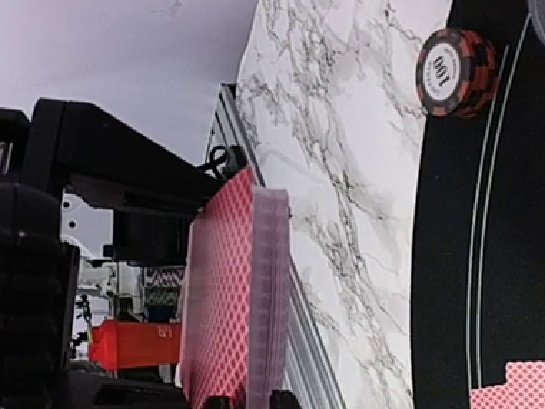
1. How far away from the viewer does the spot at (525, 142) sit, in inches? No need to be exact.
Somewhere near 7 in.
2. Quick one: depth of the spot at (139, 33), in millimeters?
Its depth is about 567 mm.
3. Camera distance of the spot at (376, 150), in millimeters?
Depth: 292 mm.
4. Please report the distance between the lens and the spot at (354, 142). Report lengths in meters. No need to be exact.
Estimated at 0.32 m.
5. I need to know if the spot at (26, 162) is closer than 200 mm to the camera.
yep
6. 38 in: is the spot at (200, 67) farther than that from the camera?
nope
